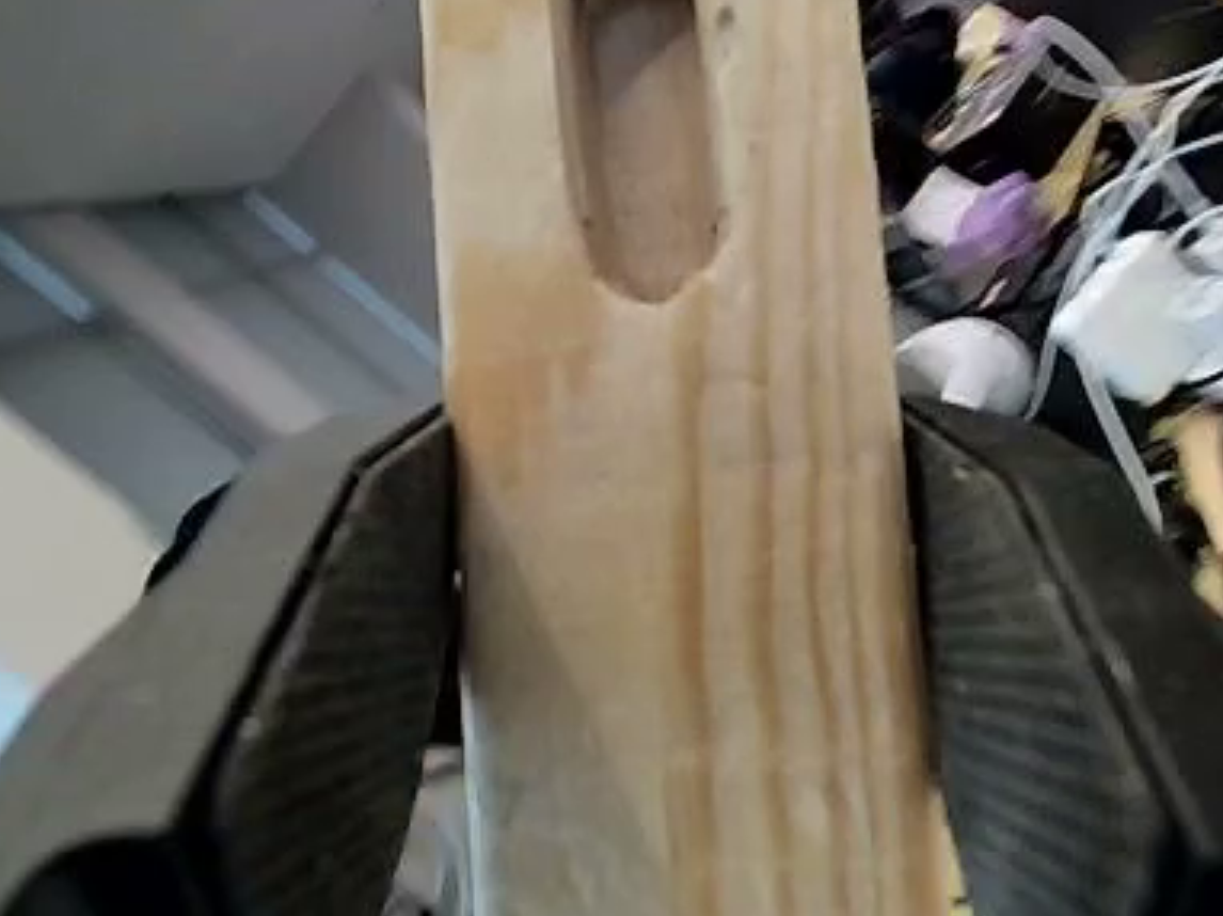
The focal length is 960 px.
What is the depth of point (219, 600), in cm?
6.2
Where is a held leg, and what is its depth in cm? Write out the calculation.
Pixel: (657, 78)
Edge pixels: (449, 379), (887, 353)
Apparent size = sqrt((887 - 449)^2 + (379 - 353)^2) = 439 px
Real size: about 3.9 cm
Distance from the camera = focal length * real size / apparent size = 960 * 3.9 / 439 = 8.5 cm
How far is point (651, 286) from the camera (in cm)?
8.9
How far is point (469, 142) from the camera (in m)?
0.09
